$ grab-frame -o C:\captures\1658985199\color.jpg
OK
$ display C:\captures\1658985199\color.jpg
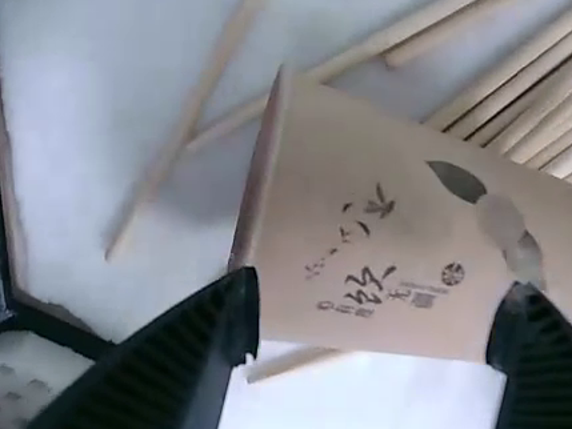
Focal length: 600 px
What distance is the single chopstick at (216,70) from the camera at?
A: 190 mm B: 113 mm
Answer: A
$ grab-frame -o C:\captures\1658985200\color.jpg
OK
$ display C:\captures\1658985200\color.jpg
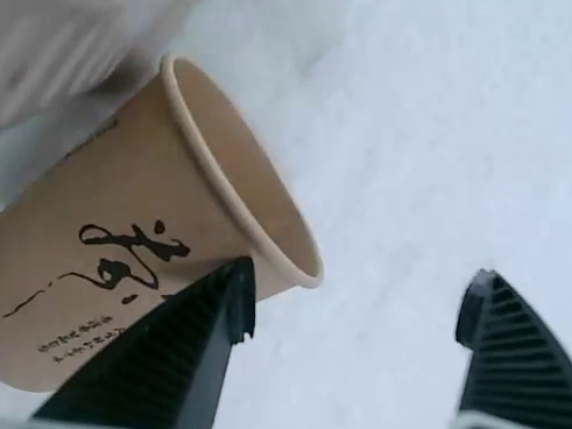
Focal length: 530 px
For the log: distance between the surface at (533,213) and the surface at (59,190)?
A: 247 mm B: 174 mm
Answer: B
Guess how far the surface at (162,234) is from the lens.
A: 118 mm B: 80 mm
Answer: A
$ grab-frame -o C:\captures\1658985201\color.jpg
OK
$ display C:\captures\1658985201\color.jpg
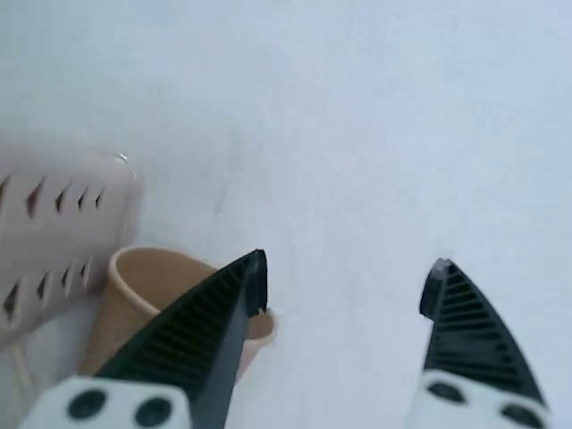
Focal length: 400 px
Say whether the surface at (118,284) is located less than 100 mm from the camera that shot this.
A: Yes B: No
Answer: B
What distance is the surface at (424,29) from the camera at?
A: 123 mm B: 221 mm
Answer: B
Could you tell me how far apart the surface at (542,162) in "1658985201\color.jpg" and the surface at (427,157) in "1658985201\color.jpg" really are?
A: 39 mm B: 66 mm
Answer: B
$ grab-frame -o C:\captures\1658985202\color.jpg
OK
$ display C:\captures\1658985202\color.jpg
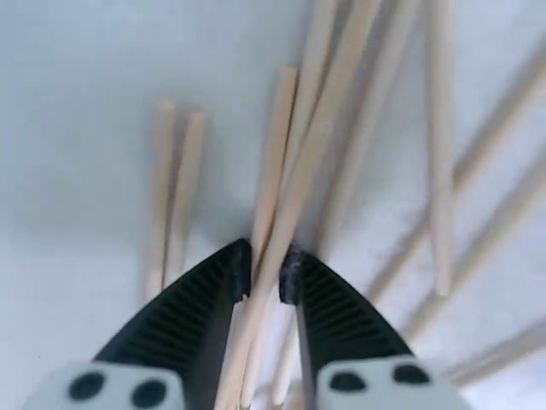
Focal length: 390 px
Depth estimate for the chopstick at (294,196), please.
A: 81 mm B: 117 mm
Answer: B
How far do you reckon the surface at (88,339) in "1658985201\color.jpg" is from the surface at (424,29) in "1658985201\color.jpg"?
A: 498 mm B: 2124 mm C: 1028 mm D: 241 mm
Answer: D
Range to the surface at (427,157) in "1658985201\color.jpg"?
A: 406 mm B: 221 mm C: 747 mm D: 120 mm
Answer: B
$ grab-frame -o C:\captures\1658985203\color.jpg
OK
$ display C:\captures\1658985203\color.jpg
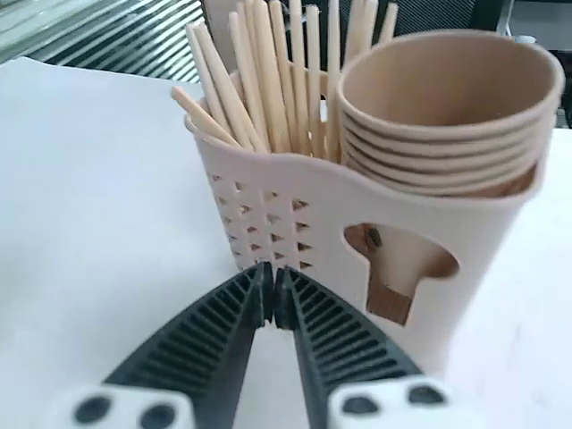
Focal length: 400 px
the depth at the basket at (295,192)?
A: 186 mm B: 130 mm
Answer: A
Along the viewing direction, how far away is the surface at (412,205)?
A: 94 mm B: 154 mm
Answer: B
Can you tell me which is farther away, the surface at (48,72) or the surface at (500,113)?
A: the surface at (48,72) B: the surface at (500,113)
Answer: A
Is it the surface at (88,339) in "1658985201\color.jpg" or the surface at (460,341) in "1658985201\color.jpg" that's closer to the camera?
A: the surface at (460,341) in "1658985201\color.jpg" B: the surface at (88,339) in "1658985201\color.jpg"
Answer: A
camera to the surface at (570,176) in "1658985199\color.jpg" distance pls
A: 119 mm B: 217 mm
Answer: B
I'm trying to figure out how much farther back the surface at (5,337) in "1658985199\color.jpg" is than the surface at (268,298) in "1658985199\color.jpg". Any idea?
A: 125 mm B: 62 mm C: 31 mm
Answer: B
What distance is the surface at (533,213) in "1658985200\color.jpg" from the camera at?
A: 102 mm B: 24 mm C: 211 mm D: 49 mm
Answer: C
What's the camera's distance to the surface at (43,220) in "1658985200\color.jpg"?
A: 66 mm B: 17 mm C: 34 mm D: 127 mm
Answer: D
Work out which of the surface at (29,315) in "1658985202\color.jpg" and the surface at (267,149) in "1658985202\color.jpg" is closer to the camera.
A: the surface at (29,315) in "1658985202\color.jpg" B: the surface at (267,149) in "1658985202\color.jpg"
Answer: B
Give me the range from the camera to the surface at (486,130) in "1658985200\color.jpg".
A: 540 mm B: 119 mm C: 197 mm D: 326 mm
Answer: C
